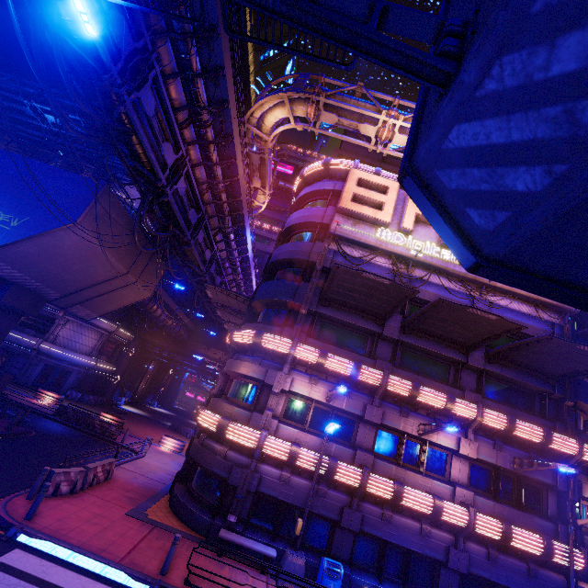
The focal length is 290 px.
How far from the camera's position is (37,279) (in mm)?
16844

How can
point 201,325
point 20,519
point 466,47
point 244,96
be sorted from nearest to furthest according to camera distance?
point 466,47 → point 20,519 → point 201,325 → point 244,96

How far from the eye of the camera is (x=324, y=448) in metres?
13.6

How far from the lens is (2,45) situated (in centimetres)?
4122

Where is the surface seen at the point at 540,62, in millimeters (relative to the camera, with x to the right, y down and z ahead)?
(1296, -1214, 1545)

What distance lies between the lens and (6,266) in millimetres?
15141

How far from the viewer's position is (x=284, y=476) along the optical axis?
1386 centimetres

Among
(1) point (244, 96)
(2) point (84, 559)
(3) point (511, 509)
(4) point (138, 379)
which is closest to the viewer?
(2) point (84, 559)

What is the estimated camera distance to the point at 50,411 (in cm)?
2442

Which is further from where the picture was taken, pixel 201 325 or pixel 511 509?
pixel 201 325

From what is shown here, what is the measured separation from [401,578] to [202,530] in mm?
9256

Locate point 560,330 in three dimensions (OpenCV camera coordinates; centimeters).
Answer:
(1616, 220, 1780)

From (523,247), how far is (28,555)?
45.5ft

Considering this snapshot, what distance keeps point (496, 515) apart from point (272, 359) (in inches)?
514

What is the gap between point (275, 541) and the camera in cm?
1318

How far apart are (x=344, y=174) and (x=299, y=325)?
1187cm

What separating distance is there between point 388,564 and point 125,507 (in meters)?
12.2

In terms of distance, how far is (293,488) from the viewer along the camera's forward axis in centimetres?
1380

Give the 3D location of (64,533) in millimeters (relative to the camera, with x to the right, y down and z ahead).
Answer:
(-7614, 7950, 9766)

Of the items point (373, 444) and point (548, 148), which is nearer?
point (548, 148)

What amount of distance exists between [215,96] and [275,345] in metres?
13.0

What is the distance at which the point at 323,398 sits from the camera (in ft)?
50.6

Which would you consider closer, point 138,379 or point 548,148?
point 548,148
